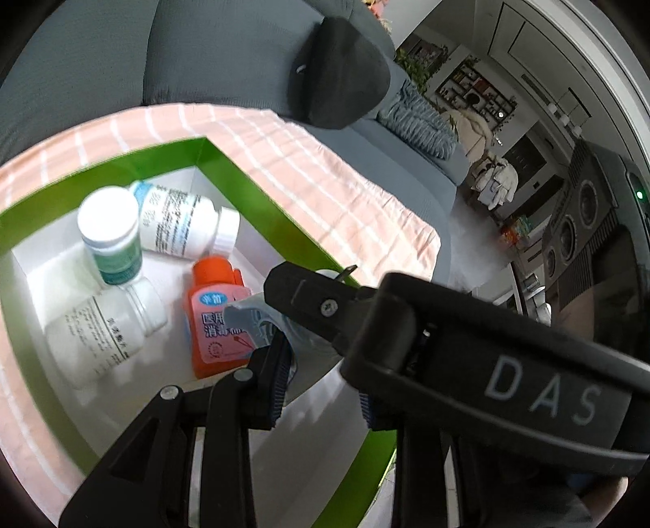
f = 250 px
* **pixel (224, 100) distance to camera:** 14in
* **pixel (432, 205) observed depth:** 26in
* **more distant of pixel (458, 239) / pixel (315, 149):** Pixel (458, 239)
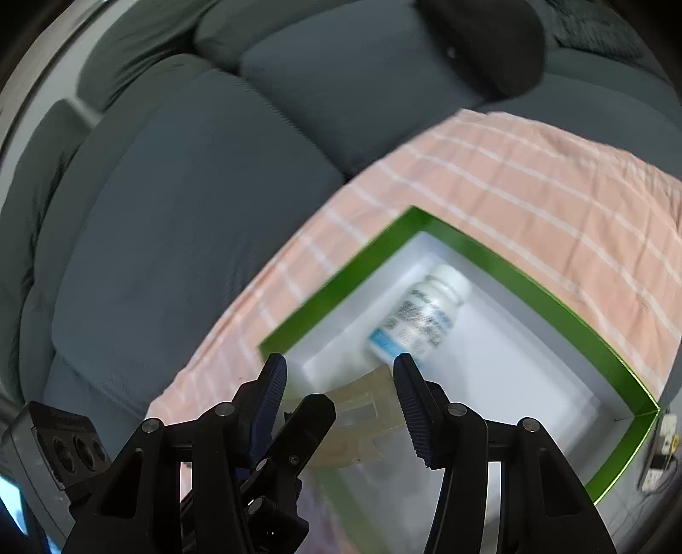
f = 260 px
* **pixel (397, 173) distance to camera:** 14in
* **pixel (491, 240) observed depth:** 9in
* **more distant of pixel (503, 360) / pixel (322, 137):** Pixel (322, 137)
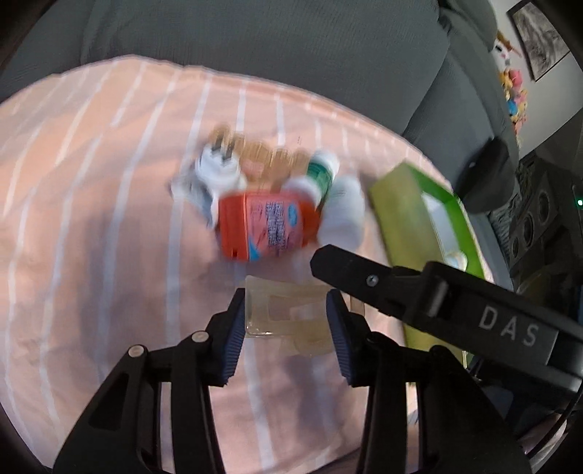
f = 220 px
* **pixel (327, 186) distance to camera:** 9in
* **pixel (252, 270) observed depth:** 7in
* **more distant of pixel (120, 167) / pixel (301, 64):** Pixel (301, 64)
